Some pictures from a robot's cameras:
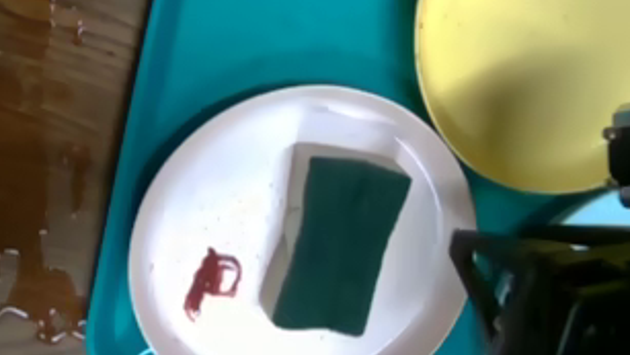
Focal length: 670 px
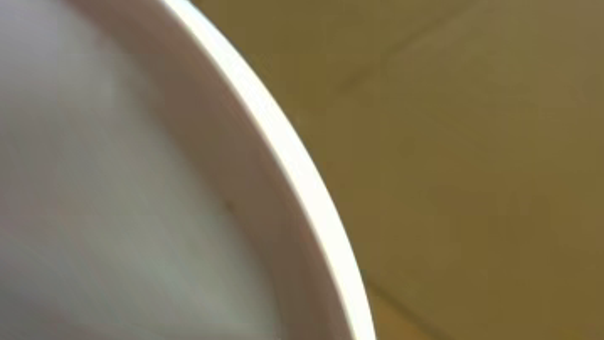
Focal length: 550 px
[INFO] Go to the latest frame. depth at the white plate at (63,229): 0.130 m
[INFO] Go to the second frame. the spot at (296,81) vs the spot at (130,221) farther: the spot at (296,81)
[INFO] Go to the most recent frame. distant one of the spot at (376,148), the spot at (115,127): the spot at (376,148)
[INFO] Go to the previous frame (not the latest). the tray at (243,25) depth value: 0.330 m
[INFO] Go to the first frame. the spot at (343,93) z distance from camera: 0.341 m
